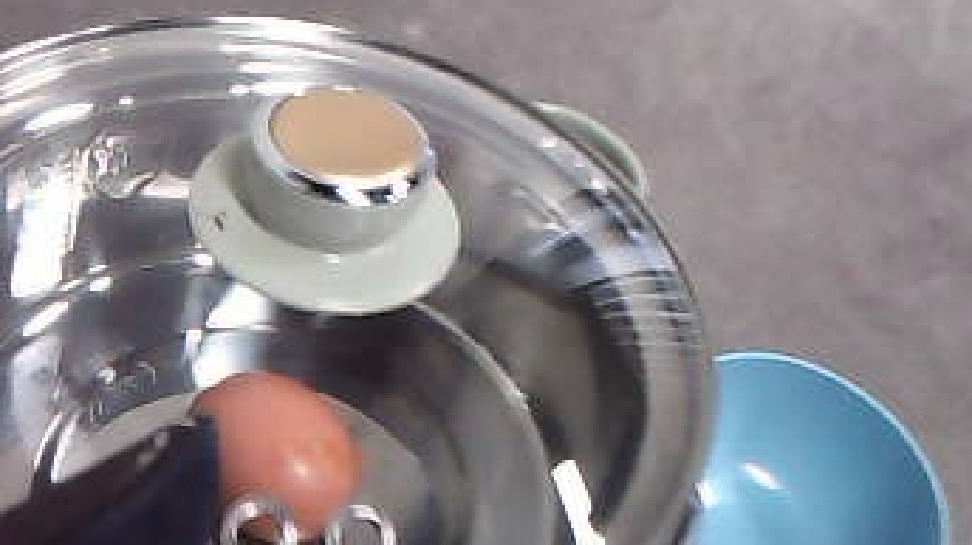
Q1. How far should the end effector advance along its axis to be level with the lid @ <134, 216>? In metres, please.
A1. I'd say 0.263 metres.

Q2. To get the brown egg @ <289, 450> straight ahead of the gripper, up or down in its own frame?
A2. Move the gripper down.

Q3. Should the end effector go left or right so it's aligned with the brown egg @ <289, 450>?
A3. I'd say left.

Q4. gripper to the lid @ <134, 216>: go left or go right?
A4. Left for the lid @ <134, 216>.

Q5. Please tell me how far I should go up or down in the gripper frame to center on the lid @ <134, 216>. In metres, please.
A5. Move the gripper 0.078 metres down.

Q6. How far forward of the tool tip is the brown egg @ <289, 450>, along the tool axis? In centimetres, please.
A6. 20.6 centimetres more.

